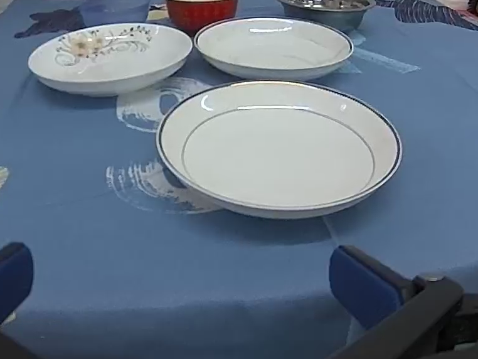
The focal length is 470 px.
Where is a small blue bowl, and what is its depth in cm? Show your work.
Position in the image: (112, 7)
Opposite edges: (80, 11), (148, 5)
Size in pixels = sqrt((148 - 80)^2 + (11 - 5)^2) = 68 px
Real size: about 12.2 cm
Distance = focal length * real size / size in pixels = 470 * 12.2 / 68 = 84.3 cm
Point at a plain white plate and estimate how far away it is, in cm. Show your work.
Position in the image: (273, 149)
Opposite edges: (158, 150), (401, 150)
Size in pixels = 401 - 158 = 243 px
Real size: about 17.5 cm
Distance = focal length * real size / size in pixels = 470 * 17.5 / 243 = 33.8 cm
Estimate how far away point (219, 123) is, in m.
0.385
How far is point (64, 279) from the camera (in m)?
0.260
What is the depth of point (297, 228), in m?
0.293
